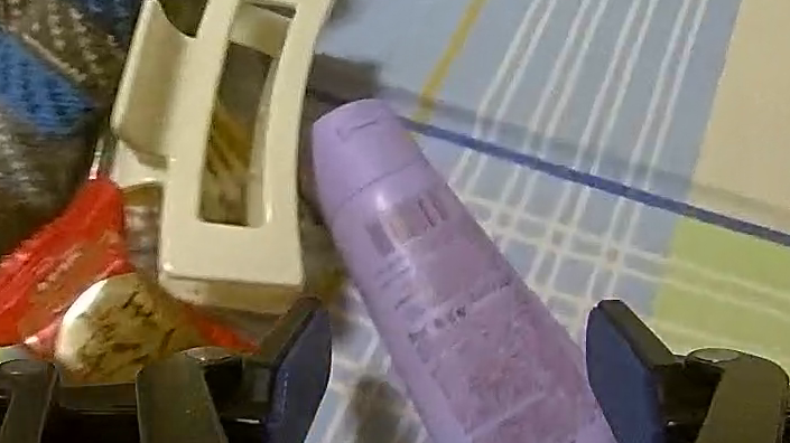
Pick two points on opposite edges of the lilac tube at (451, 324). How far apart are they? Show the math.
Real size ≈ 3.5 cm
Endpoints: (388, 358), (526, 284)
Size in pixels = √((526 - 388)² + (358 - 284)²) = 157 px
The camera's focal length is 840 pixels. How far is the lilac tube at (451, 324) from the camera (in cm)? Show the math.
Depth = focal length · real size / size in pixels = 840 · 3.5 / 157 = 18.7 cm
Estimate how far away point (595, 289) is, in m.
0.199
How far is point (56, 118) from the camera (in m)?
0.189
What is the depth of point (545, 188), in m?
0.215
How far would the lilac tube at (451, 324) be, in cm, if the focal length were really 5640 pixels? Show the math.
Depth = focal length · real size / size in pixels = 5640 · 3.5 / 157 = 125.7 cm
